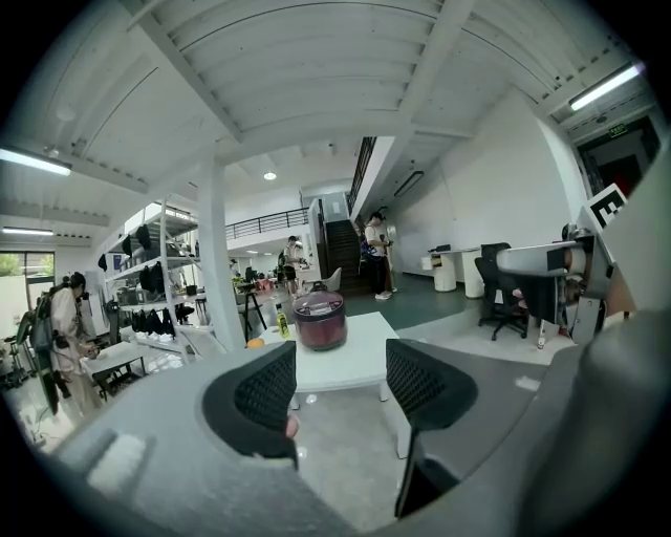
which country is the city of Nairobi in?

Nairobi is in Kenya.

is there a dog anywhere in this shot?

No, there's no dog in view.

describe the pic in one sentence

A wide fisheye view of a bright white workshop-style room with a dark red cooker on a white table, black mesh chairs, shelving on the left, a few people standing around and a staircase at the back.

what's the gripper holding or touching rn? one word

Nothing

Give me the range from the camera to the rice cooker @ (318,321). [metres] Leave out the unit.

0.60

